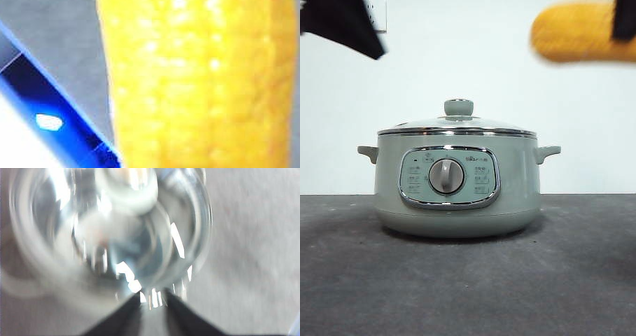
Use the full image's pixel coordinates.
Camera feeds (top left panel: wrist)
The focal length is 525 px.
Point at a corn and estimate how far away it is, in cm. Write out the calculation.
Position in the image: (197, 130)
Endpoints: (115, 138), (288, 120)
Span in pixels = sqrt((288 - 115)^2 + (138 - 120)^2) = 174 px
True span ≈ 3.5 cm
Depth = focal length * true span / span in pixels = 525 * 3.5 / 174 = 10.6 cm
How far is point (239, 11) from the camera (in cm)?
9.3
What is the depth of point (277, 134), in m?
0.104
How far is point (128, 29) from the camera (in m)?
0.095
